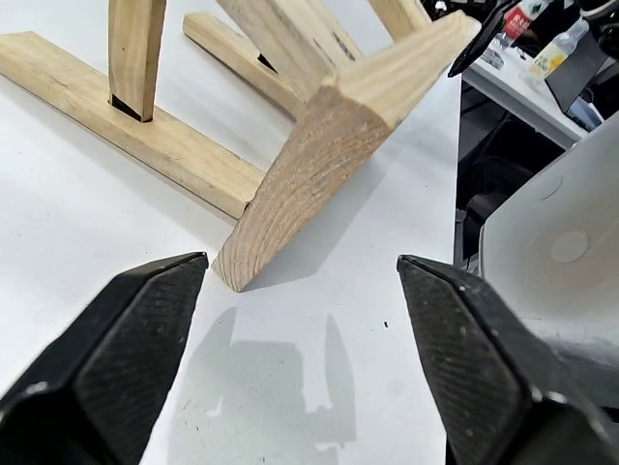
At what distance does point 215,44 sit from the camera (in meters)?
0.281

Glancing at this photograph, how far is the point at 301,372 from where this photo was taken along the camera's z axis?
168 millimetres

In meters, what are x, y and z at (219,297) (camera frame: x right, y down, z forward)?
(-0.053, 0.029, 0.170)

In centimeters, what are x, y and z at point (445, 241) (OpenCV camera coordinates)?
(13.8, -0.6, 29.9)

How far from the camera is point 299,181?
10.9 cm

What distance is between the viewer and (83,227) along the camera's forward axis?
157mm

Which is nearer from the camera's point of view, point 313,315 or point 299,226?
point 299,226

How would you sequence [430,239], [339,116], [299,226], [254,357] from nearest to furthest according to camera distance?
[339,116] < [299,226] < [254,357] < [430,239]

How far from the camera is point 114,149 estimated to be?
192mm

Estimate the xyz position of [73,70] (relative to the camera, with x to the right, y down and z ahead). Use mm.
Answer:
(-152, -115, 187)

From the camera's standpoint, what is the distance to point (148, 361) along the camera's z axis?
6.7 centimetres

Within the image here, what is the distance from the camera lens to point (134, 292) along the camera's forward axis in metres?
0.065

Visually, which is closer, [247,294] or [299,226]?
[299,226]

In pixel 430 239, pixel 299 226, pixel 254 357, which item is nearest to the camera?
pixel 299 226

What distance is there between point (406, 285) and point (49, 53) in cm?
26.0

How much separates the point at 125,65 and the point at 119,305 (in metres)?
0.166

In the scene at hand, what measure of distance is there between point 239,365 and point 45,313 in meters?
0.091

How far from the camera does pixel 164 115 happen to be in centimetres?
19.6

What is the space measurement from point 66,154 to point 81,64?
0.069m

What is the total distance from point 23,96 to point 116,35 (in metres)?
0.090

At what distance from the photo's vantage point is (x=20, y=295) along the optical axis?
131mm

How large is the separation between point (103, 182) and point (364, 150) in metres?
0.165
